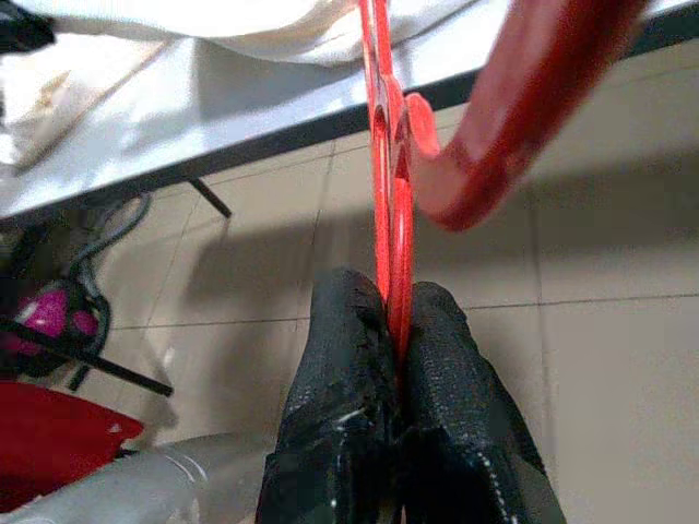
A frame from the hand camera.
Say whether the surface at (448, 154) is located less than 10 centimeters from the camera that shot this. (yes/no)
Yes
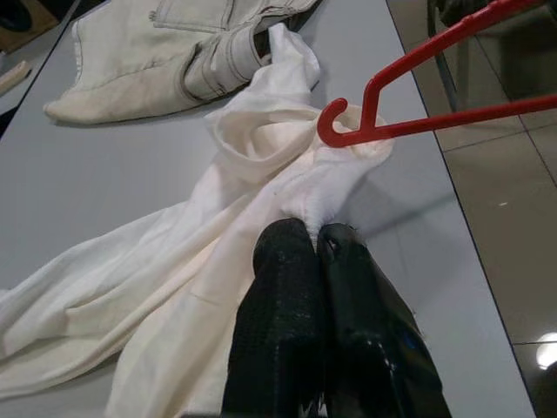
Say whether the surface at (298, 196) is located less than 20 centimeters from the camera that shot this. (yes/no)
Yes
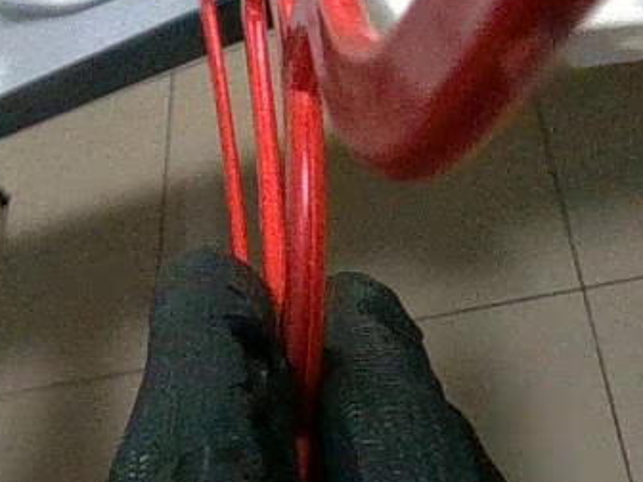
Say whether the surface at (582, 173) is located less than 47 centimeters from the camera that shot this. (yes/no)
No
